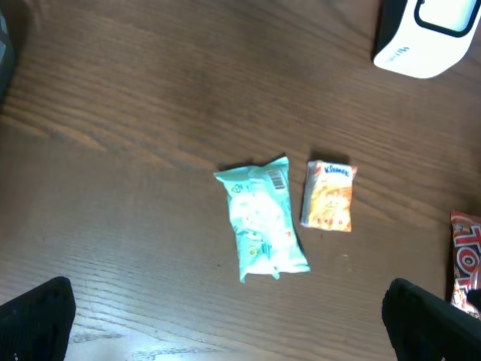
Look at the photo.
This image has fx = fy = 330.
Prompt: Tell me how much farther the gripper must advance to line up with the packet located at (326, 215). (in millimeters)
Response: 226 millimeters.

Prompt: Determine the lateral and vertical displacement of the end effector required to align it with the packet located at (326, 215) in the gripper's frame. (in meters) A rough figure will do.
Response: 0.11 meters right, 0.11 meters down.

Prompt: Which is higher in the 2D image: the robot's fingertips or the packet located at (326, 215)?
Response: The packet located at (326, 215).

